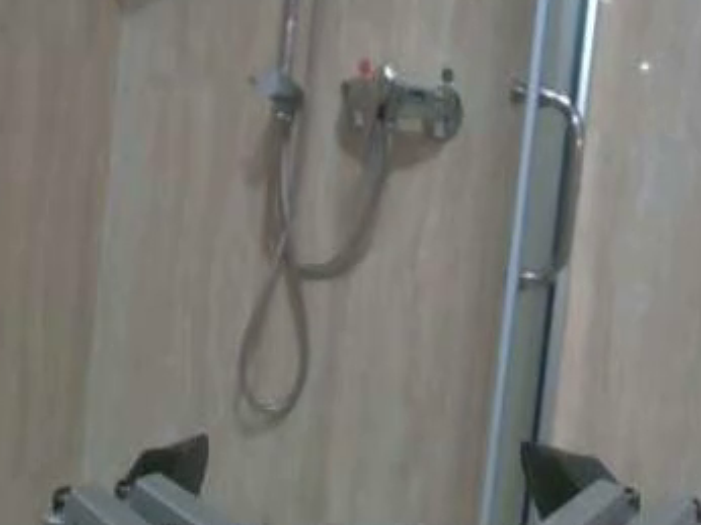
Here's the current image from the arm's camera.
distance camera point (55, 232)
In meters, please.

1.168 m or so.

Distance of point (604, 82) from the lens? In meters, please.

It's roughly 1.074 m from the lens.

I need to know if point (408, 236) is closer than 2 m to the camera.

Yes.

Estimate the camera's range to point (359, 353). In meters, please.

Around 1.167 m.

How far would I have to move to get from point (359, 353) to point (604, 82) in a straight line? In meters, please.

About 0.528 m apart.

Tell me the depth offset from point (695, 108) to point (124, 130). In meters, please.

0.244 m.

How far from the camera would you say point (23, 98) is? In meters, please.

About 1.059 m.

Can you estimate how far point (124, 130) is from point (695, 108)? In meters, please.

Straight line: 1.012 m.

